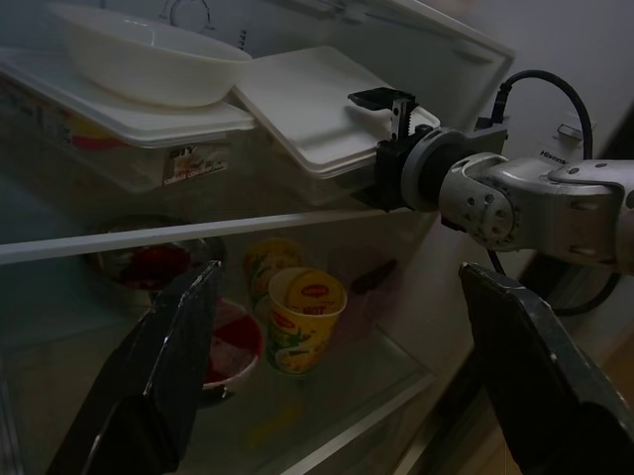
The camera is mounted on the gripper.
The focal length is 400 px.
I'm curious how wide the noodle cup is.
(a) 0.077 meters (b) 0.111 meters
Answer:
(a) 0.077 meters
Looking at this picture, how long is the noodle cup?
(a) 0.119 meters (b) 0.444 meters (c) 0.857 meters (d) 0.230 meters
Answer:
(a) 0.119 meters
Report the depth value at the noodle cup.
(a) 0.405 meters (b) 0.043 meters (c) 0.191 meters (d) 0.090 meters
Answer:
(a) 0.405 meters
